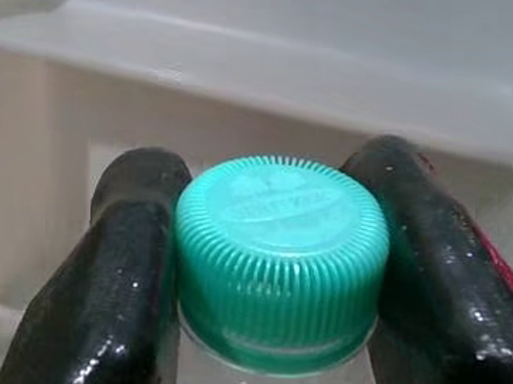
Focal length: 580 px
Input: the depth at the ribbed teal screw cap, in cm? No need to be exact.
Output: About 7 cm.
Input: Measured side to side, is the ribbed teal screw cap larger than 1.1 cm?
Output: Yes.
